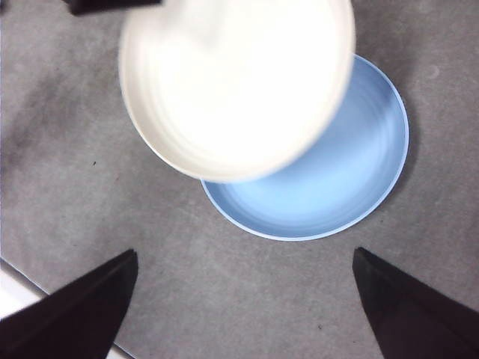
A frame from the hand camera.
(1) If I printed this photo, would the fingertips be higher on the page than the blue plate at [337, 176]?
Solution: No.
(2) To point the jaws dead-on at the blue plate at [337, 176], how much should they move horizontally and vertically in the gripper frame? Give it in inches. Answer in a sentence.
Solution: It's 3.4 inches to the right and 1.6 inches down in the gripper's frame.
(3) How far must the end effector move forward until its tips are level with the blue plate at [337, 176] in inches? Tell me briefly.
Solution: The blue plate at [337, 176]: 7.6 inches.
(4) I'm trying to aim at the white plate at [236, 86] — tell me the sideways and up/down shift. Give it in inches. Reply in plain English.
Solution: 0.3 inches to the left and 1.7 inches up in the end effector's frame.
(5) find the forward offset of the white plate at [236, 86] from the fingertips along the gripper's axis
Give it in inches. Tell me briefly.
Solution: 7.1 inches more.
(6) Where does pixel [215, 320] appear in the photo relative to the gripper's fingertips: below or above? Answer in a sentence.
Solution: In the photo, pixel [215, 320] is below the gripper's fingertips.
